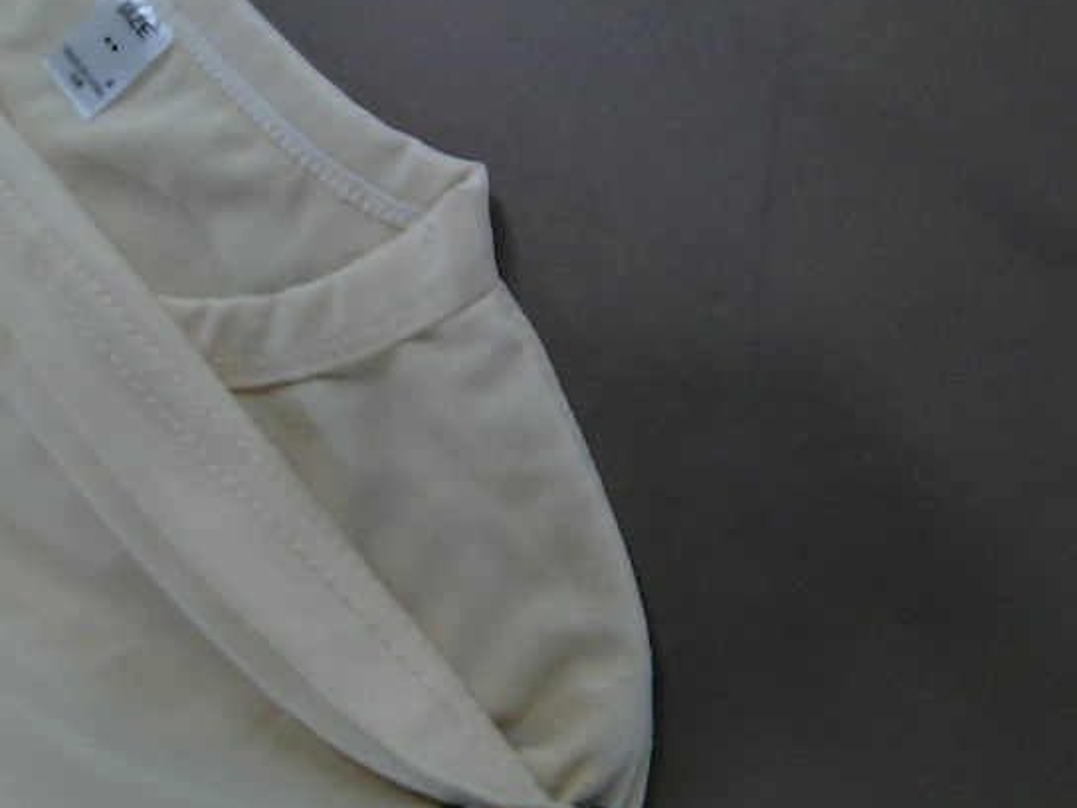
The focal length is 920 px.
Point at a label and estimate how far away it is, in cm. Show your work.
Location: (119, 38)
Edges: (64, 92), (149, 6)
Size in the image = √((149 − 64)² + (92 − 6)²) = 121 px
Real size ≈ 2.6 cm
Depth = focal length × real size / size in the image = 920 × 2.6 / 121 = 19.8 cm
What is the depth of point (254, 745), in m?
0.169
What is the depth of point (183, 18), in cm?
18.7
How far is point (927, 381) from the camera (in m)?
0.146
